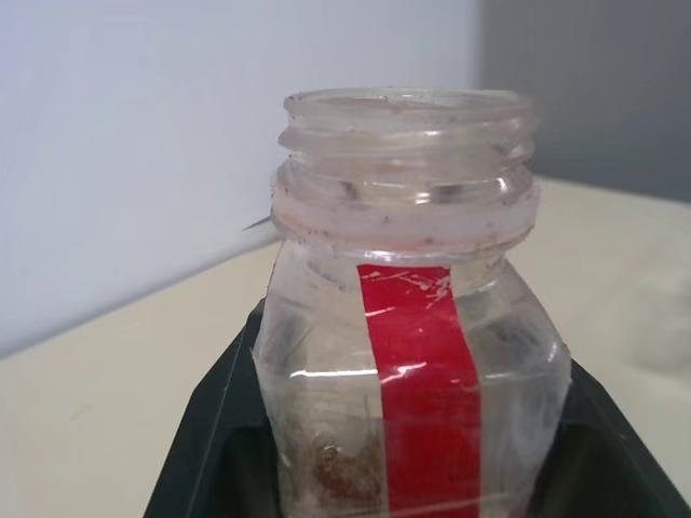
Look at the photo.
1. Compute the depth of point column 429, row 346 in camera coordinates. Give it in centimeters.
6.1 centimeters from the camera.
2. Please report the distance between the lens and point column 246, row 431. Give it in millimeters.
60 millimeters, roughly.
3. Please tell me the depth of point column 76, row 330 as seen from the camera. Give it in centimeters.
I'd estimate 44.5 centimeters.
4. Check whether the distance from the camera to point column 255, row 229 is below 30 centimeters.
no
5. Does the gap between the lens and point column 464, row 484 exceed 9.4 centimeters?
no
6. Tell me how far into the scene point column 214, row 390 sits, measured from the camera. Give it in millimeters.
68 millimeters, roughly.
